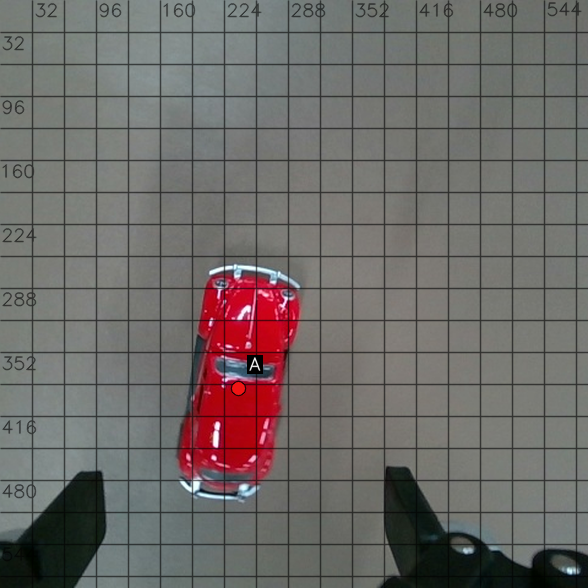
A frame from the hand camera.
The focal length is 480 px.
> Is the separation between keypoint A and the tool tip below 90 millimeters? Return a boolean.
true
